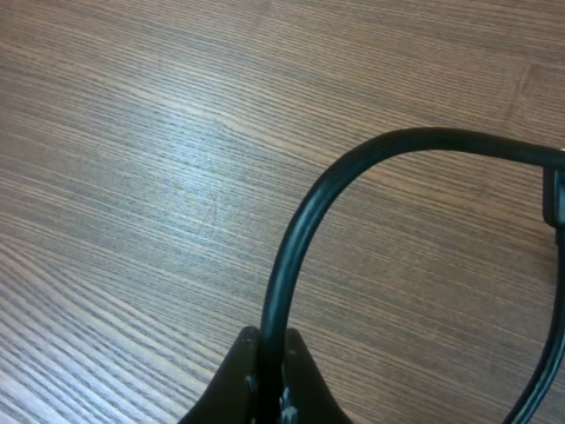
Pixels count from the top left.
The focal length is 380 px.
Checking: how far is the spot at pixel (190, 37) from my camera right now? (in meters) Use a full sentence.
The spot at pixel (190, 37) lies at roughly 0.258 m from the camera.

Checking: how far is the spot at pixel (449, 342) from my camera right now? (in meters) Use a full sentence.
From where the picture was taken, the spot at pixel (449, 342) is about 0.205 m away.

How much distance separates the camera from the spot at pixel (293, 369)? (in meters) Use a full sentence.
The image puts the spot at pixel (293, 369) at a depth of 0.070 m.

